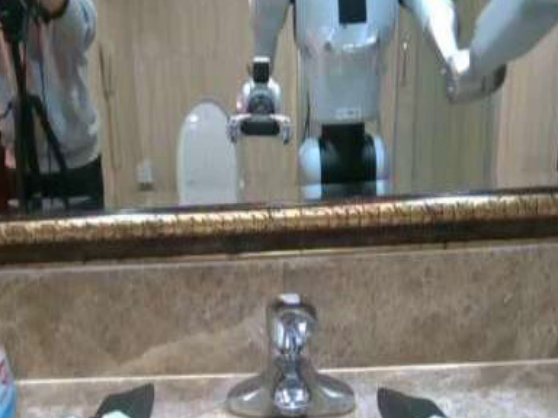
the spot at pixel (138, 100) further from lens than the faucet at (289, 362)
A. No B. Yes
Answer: B. Yes
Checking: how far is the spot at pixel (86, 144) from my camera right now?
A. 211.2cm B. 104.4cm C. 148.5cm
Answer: C. 148.5cm
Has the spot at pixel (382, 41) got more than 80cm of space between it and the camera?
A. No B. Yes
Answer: B. Yes
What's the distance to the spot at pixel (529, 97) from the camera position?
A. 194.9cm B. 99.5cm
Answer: A. 194.9cm
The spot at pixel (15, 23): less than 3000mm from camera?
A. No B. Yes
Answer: B. Yes
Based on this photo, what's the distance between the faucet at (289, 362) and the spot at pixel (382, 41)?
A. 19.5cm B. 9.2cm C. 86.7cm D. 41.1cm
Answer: C. 86.7cm
